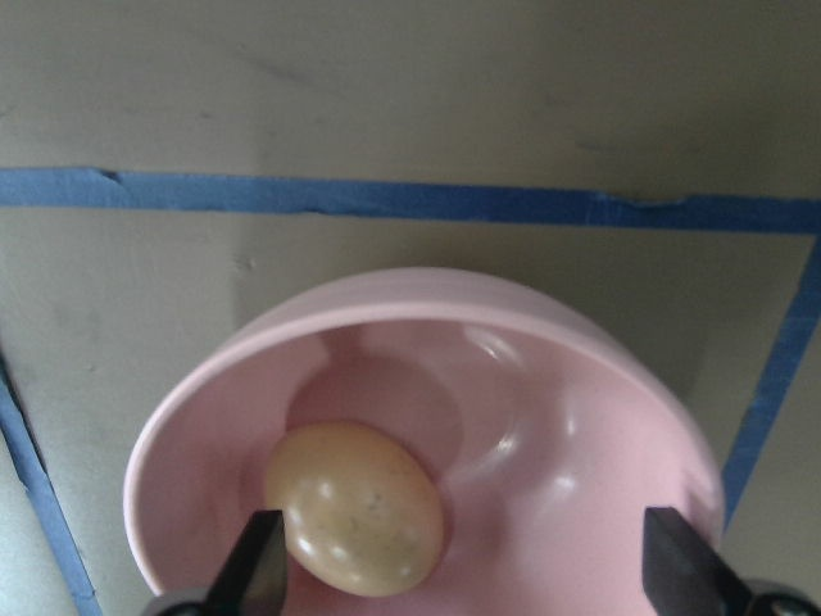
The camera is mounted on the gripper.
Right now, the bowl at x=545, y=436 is 3.5 cm from the gripper tips.
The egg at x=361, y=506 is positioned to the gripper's left.
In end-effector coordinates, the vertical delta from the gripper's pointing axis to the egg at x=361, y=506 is 0.3 cm up.
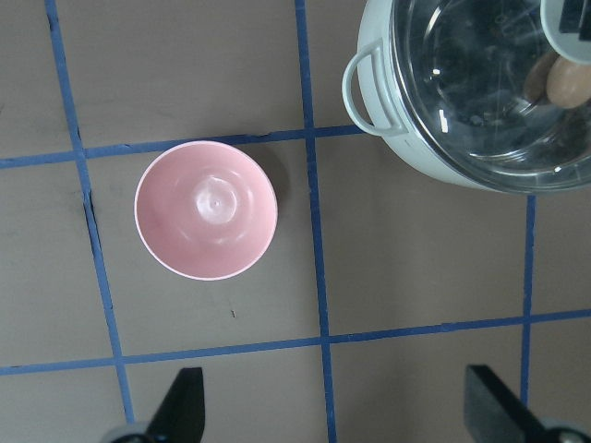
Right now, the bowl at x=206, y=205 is 31.7 cm from the gripper tips.
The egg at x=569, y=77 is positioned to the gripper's right.
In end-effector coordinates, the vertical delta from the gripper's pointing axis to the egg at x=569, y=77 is 16.2 cm up.
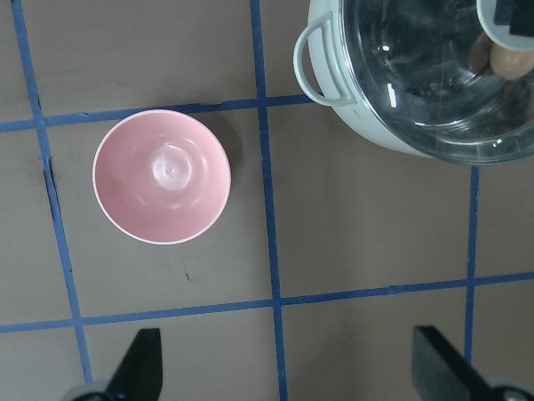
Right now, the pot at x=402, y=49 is 33.7 cm from the gripper tips.
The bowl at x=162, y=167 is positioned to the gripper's left.
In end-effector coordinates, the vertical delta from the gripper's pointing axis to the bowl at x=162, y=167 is 5.0 cm up.
